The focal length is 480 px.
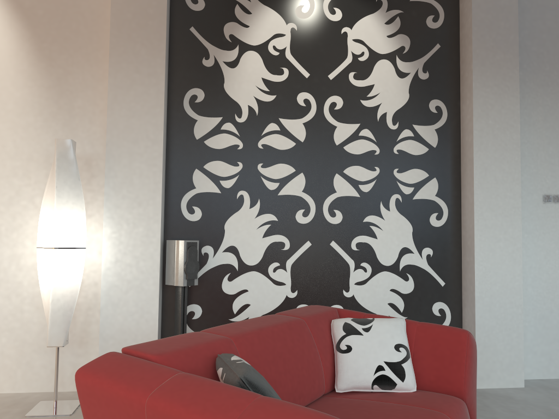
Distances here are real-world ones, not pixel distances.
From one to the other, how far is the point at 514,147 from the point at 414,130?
2.61 feet

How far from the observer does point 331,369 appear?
2.47 m

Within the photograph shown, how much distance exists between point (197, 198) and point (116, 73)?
3.55 feet

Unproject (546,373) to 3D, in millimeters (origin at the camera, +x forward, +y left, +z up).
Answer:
(4012, -2214, -1364)

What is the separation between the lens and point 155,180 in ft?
11.5

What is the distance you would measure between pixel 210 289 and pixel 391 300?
1.44 m

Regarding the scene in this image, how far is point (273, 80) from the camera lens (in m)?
3.86

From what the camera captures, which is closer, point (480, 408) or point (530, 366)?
point (480, 408)

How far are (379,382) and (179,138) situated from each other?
2327 millimetres

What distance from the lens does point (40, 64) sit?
11.9ft

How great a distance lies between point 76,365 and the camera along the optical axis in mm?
3546

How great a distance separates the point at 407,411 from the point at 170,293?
6.90ft

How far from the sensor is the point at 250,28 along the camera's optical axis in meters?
3.86

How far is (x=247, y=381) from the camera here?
147cm

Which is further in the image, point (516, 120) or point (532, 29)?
point (532, 29)

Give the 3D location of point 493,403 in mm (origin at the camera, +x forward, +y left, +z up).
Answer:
(3390, -1497, -1359)

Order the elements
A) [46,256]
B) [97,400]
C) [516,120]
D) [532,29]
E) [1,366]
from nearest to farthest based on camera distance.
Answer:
[97,400] < [46,256] < [1,366] < [516,120] < [532,29]

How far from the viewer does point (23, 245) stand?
3547mm

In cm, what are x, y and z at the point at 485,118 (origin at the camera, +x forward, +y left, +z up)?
(386, -164, 73)

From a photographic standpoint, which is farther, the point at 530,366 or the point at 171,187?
the point at 530,366

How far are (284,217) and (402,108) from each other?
1.34m

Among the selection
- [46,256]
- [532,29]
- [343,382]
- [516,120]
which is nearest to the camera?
[343,382]

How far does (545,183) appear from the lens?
4.11m
